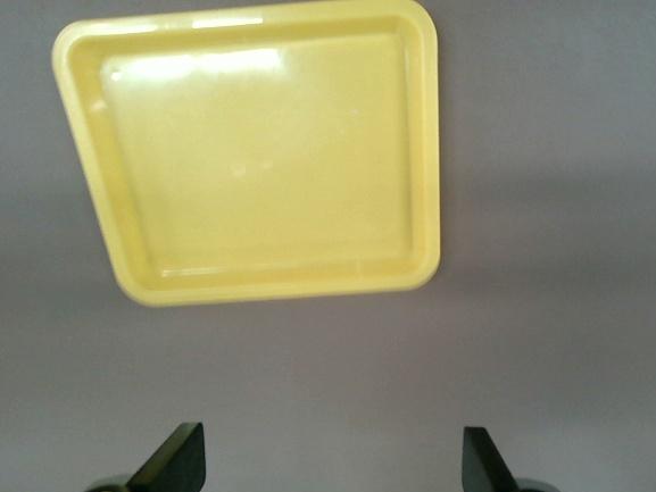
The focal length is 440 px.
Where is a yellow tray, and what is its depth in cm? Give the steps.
Location: (256, 142)
Opposite edges: (82, 164), (437, 140)
Apparent size = sqrt((437 - 82)**2 + (164 - 140)**2) = 356 px
Actual size ~ 33.7 cm
Distance = focal length * actual size / apparent size = 440 * 33.7 / 356 = 41.7 cm
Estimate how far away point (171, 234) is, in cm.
46.8
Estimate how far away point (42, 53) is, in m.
0.405
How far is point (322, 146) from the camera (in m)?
0.437
